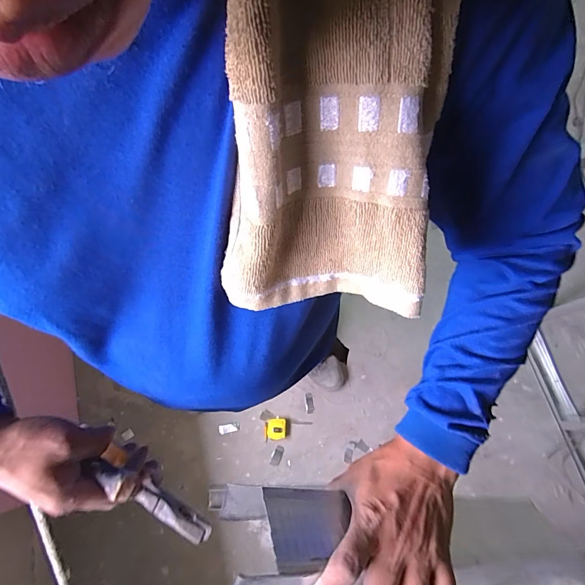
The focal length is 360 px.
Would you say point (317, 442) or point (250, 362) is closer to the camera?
point (250, 362)

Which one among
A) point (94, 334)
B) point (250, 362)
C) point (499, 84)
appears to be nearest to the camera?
point (499, 84)

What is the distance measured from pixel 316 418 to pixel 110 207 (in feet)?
4.117

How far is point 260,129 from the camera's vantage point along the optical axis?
0.525ft

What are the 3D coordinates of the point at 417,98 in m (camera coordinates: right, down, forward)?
(0.059, -0.092, 0.169)

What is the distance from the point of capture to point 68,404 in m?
1.214

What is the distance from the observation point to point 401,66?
16.1 cm

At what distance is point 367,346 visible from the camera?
142.1 centimetres

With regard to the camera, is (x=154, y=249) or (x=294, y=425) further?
(x=294, y=425)

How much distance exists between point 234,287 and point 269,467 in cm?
120.3

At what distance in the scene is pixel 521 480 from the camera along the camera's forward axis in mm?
1352

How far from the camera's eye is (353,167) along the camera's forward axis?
191mm

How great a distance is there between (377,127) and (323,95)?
30 mm

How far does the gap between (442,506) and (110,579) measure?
1294 mm

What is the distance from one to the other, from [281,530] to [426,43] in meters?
0.339

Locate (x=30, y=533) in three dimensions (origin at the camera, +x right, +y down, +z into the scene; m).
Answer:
(-0.801, 0.737, 1.087)

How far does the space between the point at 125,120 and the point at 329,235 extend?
0.416 ft

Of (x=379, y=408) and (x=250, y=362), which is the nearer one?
(x=250, y=362)

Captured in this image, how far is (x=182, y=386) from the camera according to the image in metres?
0.324

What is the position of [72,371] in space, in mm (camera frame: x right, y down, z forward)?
(-793, 283, 1280)

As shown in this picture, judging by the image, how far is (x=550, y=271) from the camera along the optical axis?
1.010 feet

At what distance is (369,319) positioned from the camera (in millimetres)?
1455

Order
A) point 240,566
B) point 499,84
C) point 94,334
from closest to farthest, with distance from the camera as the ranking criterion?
point 499,84, point 94,334, point 240,566
